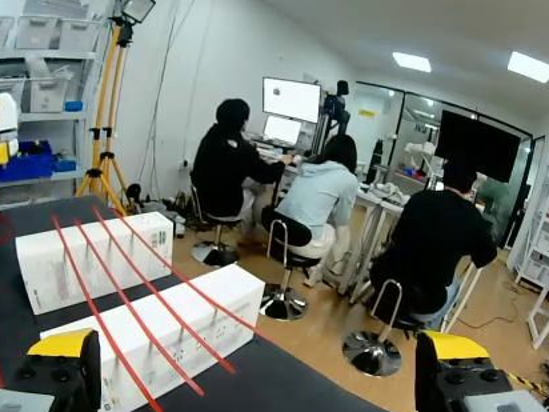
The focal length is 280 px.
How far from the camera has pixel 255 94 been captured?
3.515 metres

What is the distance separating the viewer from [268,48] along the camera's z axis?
3.393m

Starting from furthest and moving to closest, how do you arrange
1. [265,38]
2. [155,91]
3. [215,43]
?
[265,38] > [215,43] > [155,91]

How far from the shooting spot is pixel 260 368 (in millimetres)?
345

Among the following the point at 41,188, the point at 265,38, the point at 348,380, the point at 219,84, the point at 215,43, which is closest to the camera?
the point at 348,380

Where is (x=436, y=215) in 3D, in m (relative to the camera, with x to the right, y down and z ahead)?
(0.741, 0.038, 1.134)

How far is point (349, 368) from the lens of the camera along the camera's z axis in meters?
1.265

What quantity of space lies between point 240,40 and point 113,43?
6.412 ft

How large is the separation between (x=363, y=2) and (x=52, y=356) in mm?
3495

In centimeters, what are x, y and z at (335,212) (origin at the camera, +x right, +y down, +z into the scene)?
(33.6, 3.6, 153.3)

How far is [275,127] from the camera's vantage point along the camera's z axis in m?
2.630

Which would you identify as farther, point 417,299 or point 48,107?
point 48,107

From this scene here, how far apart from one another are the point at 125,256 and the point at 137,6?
1847mm

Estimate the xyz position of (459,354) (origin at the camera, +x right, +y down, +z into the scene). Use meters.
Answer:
(0.060, 0.047, 0.067)

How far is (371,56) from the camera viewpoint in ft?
14.361

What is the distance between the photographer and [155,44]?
2189 mm

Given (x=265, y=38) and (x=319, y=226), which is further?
(x=265, y=38)

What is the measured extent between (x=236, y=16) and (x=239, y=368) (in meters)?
3.521

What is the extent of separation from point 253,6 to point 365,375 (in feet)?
12.764

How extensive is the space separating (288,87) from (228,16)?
1328 mm

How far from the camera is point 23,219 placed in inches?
20.40

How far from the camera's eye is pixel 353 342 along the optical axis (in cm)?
143.8

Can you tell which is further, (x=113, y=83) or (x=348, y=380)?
(x=113, y=83)
